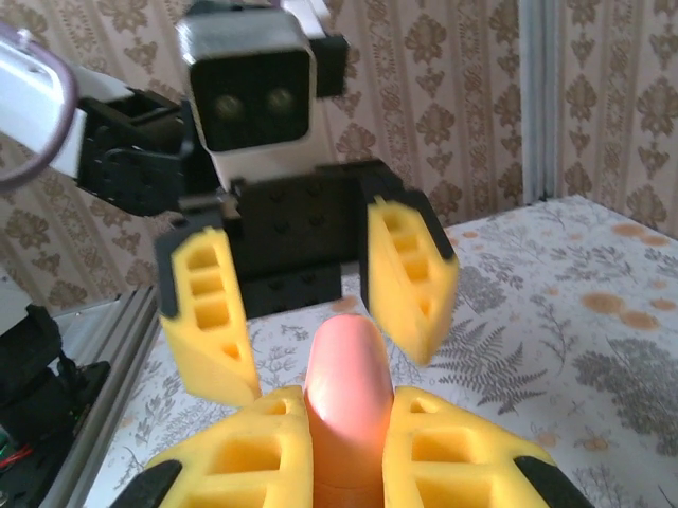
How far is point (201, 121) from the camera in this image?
0.142 metres

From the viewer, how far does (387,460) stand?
6.3 cm

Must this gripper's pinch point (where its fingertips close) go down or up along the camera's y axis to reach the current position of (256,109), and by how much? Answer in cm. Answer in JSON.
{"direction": "up", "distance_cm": 8.6}

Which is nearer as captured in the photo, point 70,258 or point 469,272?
point 469,272

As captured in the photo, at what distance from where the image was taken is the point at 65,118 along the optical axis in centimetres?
22.5

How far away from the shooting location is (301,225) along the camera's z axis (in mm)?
188

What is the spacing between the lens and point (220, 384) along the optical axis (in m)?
0.128

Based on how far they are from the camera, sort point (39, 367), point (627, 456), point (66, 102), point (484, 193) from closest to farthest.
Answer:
point (66, 102) < point (627, 456) < point (39, 367) < point (484, 193)

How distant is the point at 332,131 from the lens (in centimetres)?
69.2

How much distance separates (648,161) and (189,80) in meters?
0.614

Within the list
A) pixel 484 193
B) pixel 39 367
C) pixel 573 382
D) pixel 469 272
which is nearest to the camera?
pixel 573 382

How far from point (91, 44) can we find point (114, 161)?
18.83 inches

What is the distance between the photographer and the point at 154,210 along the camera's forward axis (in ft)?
0.851

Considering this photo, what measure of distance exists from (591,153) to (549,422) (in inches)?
18.90

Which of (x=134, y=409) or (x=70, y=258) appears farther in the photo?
(x=70, y=258)

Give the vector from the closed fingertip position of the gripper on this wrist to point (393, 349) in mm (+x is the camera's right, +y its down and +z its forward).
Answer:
(56, 71, 367)

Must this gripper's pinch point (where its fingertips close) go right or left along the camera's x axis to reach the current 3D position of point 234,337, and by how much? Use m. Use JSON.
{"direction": "left", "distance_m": 0.035}

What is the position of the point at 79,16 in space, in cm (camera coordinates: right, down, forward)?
(-36.5, -33.0, 56.9)

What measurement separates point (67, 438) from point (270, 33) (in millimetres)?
490

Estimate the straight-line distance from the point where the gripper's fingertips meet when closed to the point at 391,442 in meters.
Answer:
0.026

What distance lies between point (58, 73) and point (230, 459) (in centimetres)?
27.0

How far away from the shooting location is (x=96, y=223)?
27.19 inches

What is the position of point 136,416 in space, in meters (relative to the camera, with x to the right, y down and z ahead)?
(-0.229, 0.181, 0.455)

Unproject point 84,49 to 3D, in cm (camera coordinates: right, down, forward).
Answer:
(-36.9, -29.3, 58.5)

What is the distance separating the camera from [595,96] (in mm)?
603

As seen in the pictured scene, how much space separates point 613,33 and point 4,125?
0.677 m

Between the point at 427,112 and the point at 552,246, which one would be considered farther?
the point at 427,112
